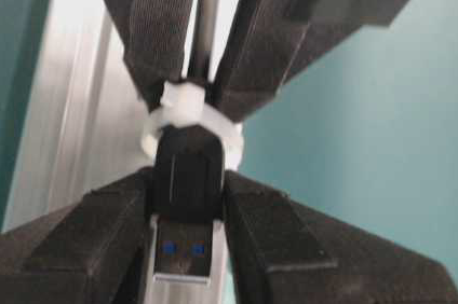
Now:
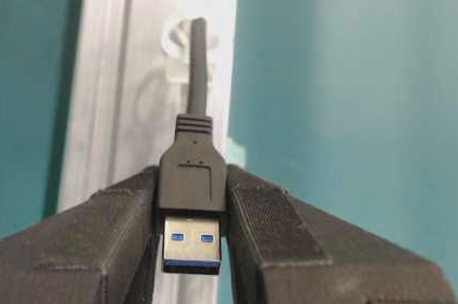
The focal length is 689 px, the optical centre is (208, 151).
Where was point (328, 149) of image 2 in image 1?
hidden
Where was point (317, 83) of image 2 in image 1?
[347, 195]
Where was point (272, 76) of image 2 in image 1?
[289, 182]
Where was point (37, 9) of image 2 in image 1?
out of view
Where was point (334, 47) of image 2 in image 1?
[370, 148]
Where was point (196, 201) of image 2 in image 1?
moved
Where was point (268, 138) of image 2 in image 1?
hidden
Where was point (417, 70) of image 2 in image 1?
out of view
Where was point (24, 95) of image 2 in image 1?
out of view
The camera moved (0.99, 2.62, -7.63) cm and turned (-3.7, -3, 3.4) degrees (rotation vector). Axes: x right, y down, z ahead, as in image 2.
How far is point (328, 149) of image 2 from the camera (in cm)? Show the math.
In image 1: hidden, so can't triangulate
Depth by eye ≈ 28.6 cm
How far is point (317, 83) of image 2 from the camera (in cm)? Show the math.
In image 1: (347, 195)
Lens distortion: small
With the camera's turn undone = (347, 195) rotated by (3.7, 3, -3.4) degrees = (386, 141)
Parallax in x = 386 - 317 = 69 px
Pixels from centre = 386 - 208 = 178 px
Depth = (focal length × move right - pixels from centre × move ahead) / parallax = (689 × 0.99 - 178 × (-7.63)) / 69 = (682.11 - (-1358.14)) / 69 = 2040.25 / 69 = 29.6 cm
